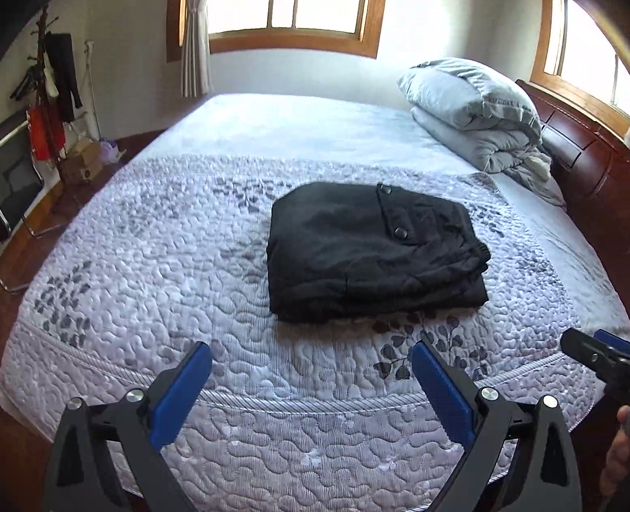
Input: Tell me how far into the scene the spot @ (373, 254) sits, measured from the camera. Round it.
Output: 0.29 m.
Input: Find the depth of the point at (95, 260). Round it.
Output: 0.34 m.
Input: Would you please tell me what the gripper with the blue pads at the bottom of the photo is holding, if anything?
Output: The grippers at the bottom don't appear to be holding anything.
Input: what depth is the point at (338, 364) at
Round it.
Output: 0.27 m.
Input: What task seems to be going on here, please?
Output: Folding clothing on a bed
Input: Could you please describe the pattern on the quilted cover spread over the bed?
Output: It has a wavy quilted texture with dark leafy sprigs on it.
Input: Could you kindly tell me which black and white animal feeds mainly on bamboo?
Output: The giant panda
